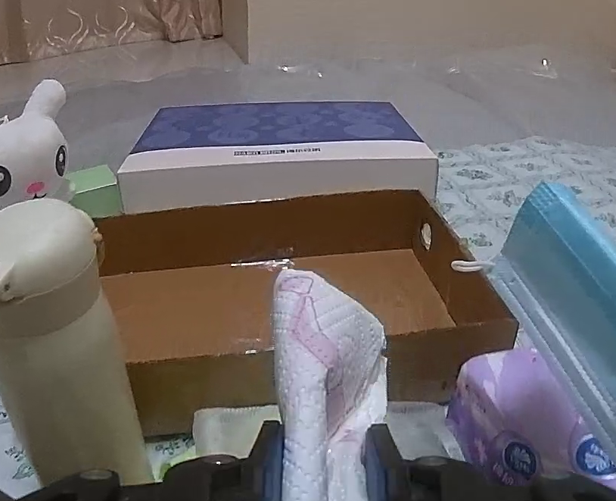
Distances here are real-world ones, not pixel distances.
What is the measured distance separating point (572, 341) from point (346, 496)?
128 millimetres

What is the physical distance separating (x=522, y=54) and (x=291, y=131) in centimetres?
104.2

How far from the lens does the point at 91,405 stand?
23.6 cm

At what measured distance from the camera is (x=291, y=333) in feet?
0.534

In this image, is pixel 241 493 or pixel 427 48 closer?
pixel 241 493

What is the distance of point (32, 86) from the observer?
1447 mm

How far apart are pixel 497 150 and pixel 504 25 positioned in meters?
0.870

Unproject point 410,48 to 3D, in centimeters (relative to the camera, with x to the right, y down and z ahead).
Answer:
(27.0, -54.4, 143.3)

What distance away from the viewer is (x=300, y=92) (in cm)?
105.9

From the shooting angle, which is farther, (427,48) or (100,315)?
(427,48)

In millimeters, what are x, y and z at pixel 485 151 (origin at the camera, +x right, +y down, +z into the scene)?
(256, -146, 786)

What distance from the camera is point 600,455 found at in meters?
0.227

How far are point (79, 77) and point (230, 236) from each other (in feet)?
3.985

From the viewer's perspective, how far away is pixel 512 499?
86 millimetres

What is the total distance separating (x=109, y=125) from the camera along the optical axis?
874mm

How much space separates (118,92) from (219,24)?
0.908 meters

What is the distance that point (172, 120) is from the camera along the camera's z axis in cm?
74.6

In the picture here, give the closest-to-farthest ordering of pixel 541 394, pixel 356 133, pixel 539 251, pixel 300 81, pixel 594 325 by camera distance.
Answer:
pixel 594 325, pixel 539 251, pixel 541 394, pixel 356 133, pixel 300 81

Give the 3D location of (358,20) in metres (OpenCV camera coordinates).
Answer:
(0.125, -0.595, 1.367)

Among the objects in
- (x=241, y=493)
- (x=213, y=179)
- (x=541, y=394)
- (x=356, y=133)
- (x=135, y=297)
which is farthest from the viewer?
(x=356, y=133)

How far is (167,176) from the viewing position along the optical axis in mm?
595

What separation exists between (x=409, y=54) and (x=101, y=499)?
150.0cm

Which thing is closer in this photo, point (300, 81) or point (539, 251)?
point (539, 251)
